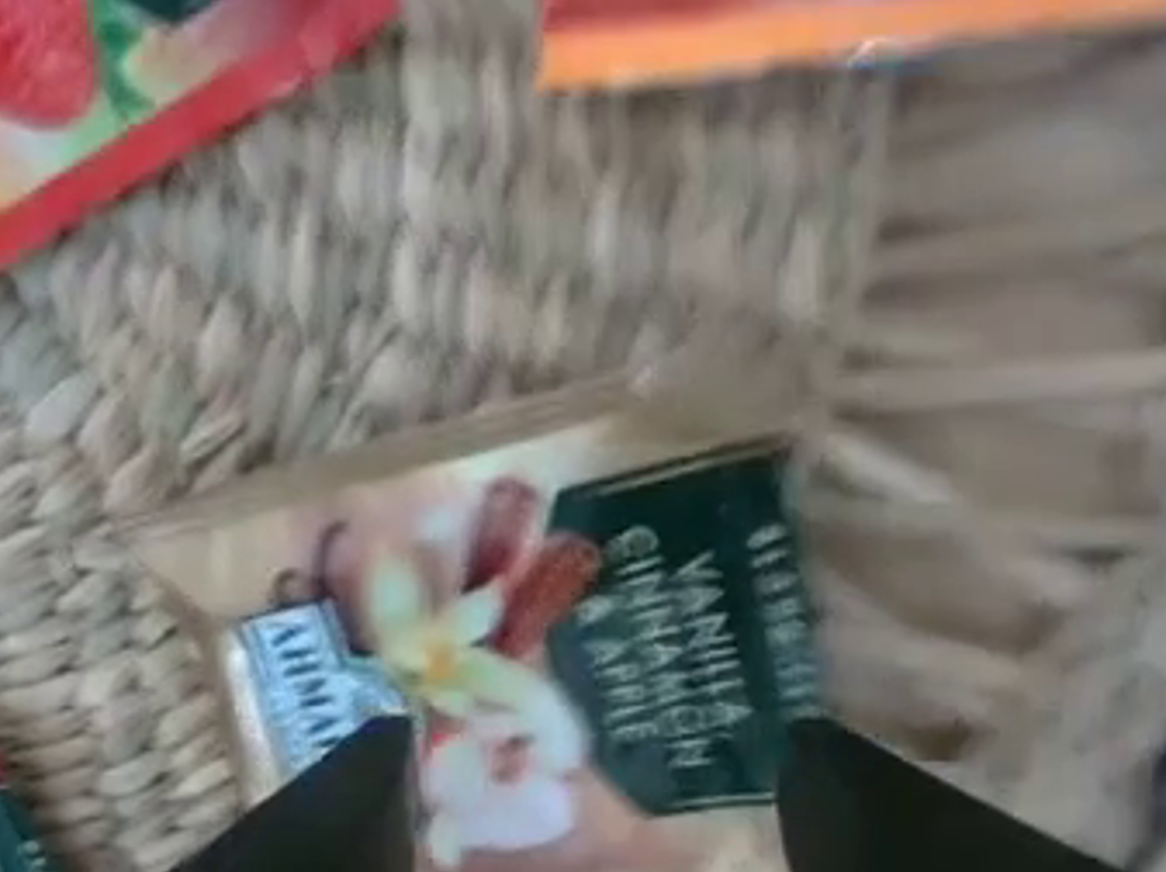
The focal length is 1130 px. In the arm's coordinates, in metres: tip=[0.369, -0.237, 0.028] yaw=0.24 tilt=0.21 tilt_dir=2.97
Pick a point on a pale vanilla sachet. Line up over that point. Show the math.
Pale vanilla sachet: pixel (524, 679)
Spot straight below the gripper: (621, 664)
Error right in the picture ≈ -0.012 m
Error up in the picture ≈ -0.002 m
Picture right, in the arm's axes = (cos(yaw), sin(yaw)) = (cos(0.24), sin(0.24)) = (0.971, 0.238)
Picture up, in the arm's axes = (-sin(yaw), cos(yaw)) = (-0.238, 0.971)
Move = error right * picture right + error up * picture up = -0.012 * (0.971, 0.238) + (-0.002) * (-0.238, 0.971) = (-0.011, -0.005) m
Target = tip + move = (0.369, -0.237) + (-0.011, -0.005) = (0.358, -0.242) m
Length of the move = sqrt((-0.011)^2 + (-0.005)^2) = 0.012 m
Lined up already (within 0.02 m)? 0.012 < 0.02, so yes
